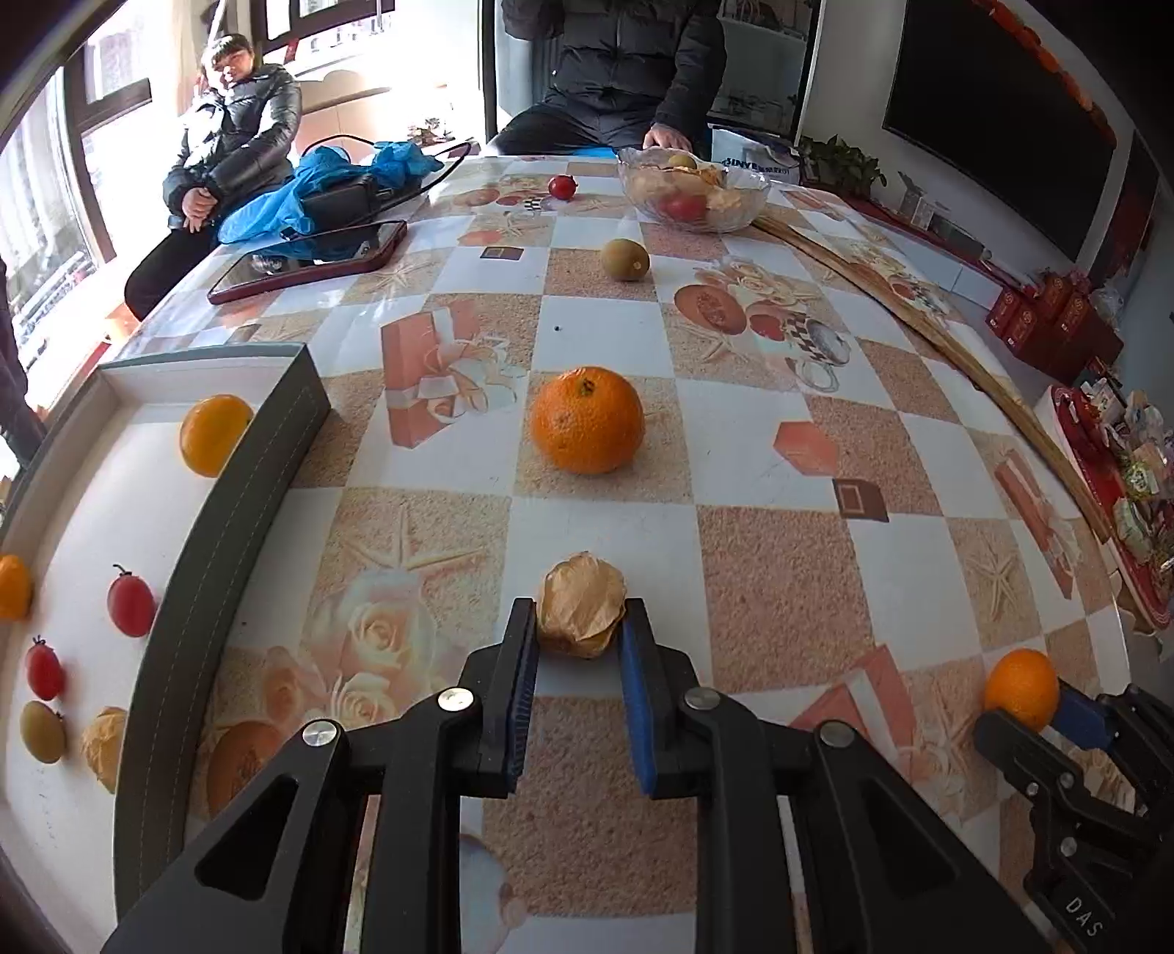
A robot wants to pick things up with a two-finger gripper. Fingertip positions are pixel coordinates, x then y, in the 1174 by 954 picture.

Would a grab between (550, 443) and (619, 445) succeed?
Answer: No

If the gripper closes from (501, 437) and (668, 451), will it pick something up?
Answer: Yes

